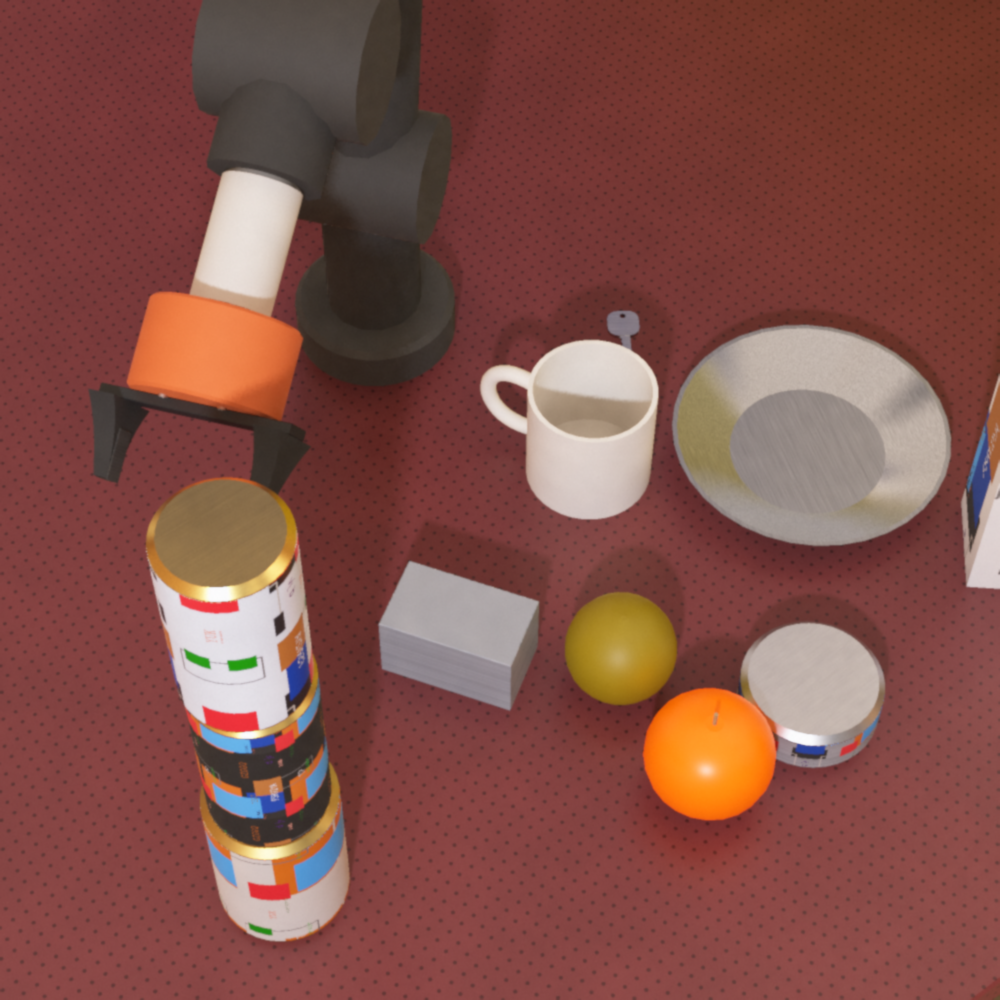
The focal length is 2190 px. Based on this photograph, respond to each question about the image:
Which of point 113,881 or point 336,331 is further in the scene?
point 336,331

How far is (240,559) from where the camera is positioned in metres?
0.951

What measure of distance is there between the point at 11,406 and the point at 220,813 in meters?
0.434

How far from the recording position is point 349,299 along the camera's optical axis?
142.4 cm

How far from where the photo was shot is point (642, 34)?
166.0 centimetres

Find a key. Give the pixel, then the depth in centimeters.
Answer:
(623, 326), 148.8 centimeters

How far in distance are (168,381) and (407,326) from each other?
1.222 ft

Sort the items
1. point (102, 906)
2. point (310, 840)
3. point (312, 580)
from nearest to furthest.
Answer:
point (310, 840) → point (102, 906) → point (312, 580)

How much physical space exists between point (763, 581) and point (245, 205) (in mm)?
437

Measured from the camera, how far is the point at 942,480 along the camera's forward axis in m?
1.387

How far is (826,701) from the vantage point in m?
1.280

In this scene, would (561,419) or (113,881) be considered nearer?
(113,881)

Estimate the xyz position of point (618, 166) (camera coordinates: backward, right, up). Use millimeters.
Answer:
(-1580, 85, 240)

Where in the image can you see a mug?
[585,408]

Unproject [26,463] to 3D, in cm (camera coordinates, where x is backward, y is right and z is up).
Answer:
(-142.2, -30.7, 2.4)

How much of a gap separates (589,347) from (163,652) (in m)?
0.325

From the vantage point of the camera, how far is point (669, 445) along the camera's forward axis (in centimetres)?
143.3

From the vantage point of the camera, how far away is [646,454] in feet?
4.512

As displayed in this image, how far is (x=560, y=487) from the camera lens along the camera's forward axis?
137.8 cm
